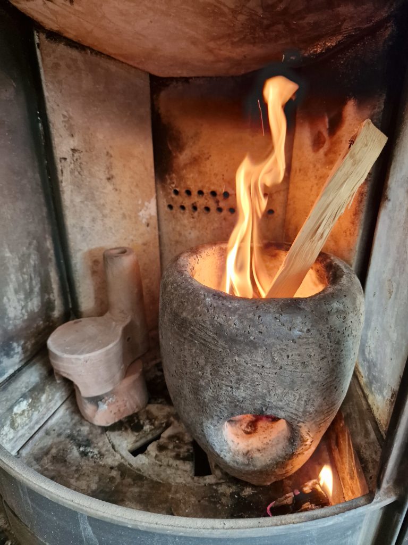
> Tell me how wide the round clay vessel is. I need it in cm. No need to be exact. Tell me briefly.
That'd be about 17 cm.
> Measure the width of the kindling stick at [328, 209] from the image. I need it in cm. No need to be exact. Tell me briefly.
It's about 2 cm across.
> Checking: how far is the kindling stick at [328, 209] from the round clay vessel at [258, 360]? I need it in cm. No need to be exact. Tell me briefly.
Roughly 14 cm in a straight line.
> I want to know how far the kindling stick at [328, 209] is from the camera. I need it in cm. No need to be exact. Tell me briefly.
Looks like 37 cm.
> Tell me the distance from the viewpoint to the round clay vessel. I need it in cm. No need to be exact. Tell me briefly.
Maybe 35 cm.
